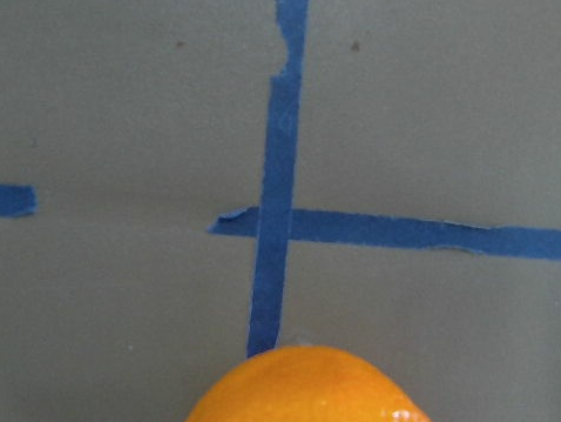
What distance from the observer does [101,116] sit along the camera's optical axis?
0.532 ft

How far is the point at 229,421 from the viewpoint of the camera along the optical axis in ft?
0.426

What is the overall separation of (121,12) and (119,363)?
0.107 metres

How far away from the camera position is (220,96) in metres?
0.166

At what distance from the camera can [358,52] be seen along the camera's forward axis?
0.558ft

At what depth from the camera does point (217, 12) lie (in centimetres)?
16.5

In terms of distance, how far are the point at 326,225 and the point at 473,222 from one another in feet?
0.156

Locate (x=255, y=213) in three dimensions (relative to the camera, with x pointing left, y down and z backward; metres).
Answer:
(0.008, 0.001, -0.168)

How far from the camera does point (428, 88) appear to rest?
17.3 centimetres

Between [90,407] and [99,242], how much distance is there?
4.9 centimetres

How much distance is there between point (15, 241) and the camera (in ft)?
0.526

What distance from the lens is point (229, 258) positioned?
16.8cm

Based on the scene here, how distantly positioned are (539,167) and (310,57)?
8.2 centimetres

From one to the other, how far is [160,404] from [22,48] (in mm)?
115

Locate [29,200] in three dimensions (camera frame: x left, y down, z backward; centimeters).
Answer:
(7.5, -0.3, -16.1)

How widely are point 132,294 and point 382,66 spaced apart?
0.105 m

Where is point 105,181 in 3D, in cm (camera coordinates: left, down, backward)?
(5.3, -0.9, -16.3)

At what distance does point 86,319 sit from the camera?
16.4 cm
